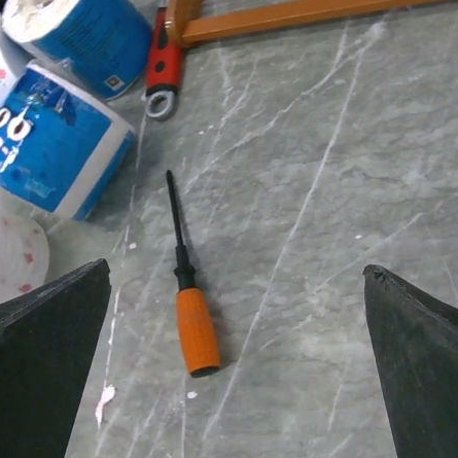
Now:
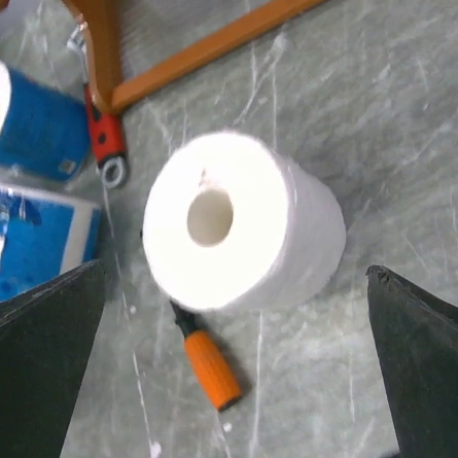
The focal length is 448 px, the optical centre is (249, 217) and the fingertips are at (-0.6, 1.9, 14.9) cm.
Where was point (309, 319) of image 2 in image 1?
[315, 313]
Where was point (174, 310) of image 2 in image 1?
[177, 259]
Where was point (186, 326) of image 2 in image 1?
[184, 279]
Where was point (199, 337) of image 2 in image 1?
[194, 295]
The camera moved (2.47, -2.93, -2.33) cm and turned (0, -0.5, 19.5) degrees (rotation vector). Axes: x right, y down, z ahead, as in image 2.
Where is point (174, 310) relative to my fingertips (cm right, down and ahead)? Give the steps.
In image 1: (177, 259)
Lens distortion: small
Corrected for the turn = (177, 259) rotated by (0, 0.5, -19.5) degrees = (199, 280)
Disparity in y = 280 - 310 = -30 px
Pixels from centre = 280 - 217 = 63 px
Depth = (focal length * move down - pixels from centre * move ahead) / disparity = (448 * (-2.93) - 63 * (-2.33)) / (-30) = (-1312.64 - (-146.79)) / (-30) = -1165.85 / (-30) = 38.9 cm
Right of the camera = (x - centre x) * depth / focal length = (174 - 249) * 38.9 / 448 = -6.5 cm
Down from the camera = (y - centre y) * depth / focal length = (310 - 217) * 38.9 / 448 = 8.1 cm
From the fingertips = (right, down, depth) - fingertips = (-6.5, 8.1, 38.9) - (-0.6, 1.9, 14.9) = (-5.9, 6.2, 24.0) cm
Between the fingers? no
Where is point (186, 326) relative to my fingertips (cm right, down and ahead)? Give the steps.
In image 1: (184, 279)
Lens distortion: small
Corrected for the turn = (184, 279) rotated by (0, 0.5, -19.5) degrees = (212, 296)
Disparity in y = 296 - 326 = -30 px
Pixels from centre = 296 - 217 = 79 px
Depth = (focal length * move down - pixels from centre * move ahead) / disparity = (448 * (-2.93) - 79 * (-2.33)) / (-30) = (-1312.64 - (-184.07)) / (-30) = -1128.57 / (-30) = 37.6 cm
Right of the camera = (x - centre x) * depth / focal length = (186 - 249) * 37.6 / 448 = -5.3 cm
Down from the camera = (y - centre y) * depth / focal length = (326 - 217) * 37.6 / 448 = 9.1 cm
From the fingertips = (right, down, depth) - fingertips = (-5.3, 9.1, 37.6) - (-0.6, 1.9, 14.9) = (-4.7, 7.2, 22.7) cm
Between the fingers? no
